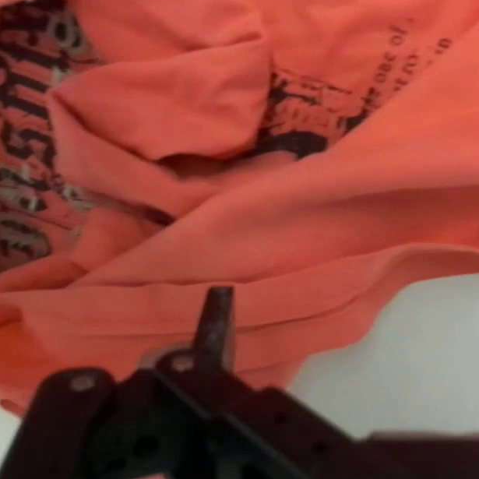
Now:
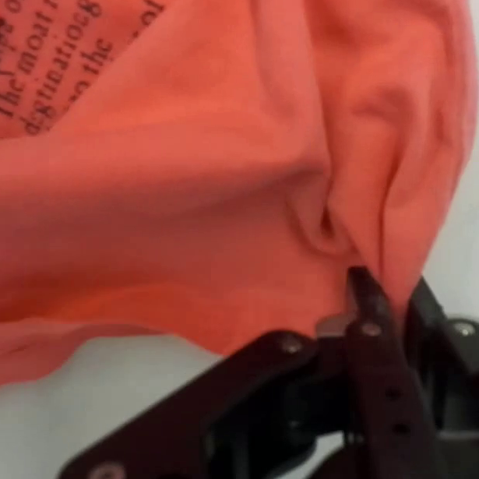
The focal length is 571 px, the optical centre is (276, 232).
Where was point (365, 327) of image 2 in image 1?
on the gripper
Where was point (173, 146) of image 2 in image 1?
out of view
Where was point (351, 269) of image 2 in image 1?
moved
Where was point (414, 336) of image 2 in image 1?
on the gripper
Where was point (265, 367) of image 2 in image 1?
on the gripper
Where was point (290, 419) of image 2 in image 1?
on the gripper
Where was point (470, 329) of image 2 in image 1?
on the gripper
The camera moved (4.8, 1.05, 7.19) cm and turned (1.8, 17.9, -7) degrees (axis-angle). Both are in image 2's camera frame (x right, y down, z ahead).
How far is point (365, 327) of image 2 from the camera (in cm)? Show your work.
Same point in image 1: it moves with the camera, so can't triangulate
Depth ≈ 12.8 cm
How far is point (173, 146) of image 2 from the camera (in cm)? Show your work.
Same point in image 1: out of view, so can't triangulate
Depth ≈ 15.5 cm
